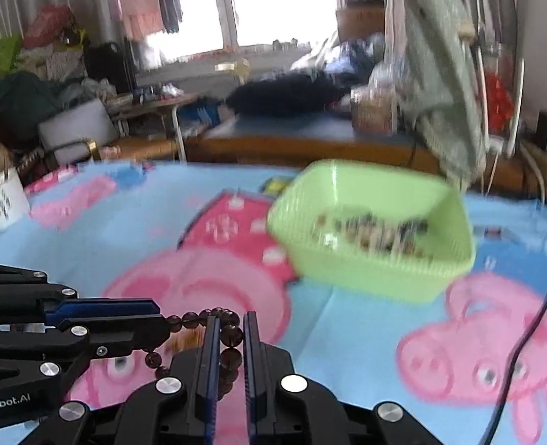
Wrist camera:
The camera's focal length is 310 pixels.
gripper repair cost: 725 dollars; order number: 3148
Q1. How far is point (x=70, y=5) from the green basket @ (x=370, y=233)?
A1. Estimated: 113 inches.

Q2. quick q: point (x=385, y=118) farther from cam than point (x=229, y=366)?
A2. Yes

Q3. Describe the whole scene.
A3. A black gripper in the foreground has a string of dark round beads at its jaws, above a surface with a blue and pink pattern. An open pale green container with some small things inside sits on the surface. The background is a cluttered room with hanging cloth, blurry furniture and bright windows.

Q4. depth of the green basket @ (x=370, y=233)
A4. Approximately 12 inches.

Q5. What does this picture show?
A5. A black gripper holds a string of dark beads over a blue and pink patterned surface, near an open pale green container.

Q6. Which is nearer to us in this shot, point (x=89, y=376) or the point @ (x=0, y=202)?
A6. Point (x=89, y=376) sits closer.

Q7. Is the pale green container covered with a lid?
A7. No, the container is open at the top.

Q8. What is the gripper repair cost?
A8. 725 dollars

